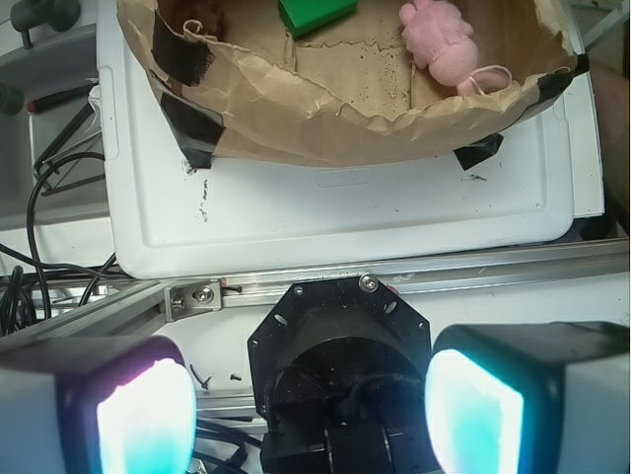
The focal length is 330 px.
Q1. At what distance from the camera does the spot at pixel 241,398 appear (cm)?
A1. Looks like 27.6 cm.

Q2. Find the depth of the spot at pixel 627,283. Answer in cm.
A2. About 26.7 cm.

Q3. What's the camera depth reading for the spot at pixel 458,268 (cm)?
A3. I'd say 27.3 cm.

Q4. how far between the spot at pixel 627,283 and the spot at pixel 29,293
Answer in cm.
A4. My estimate is 56.2 cm.

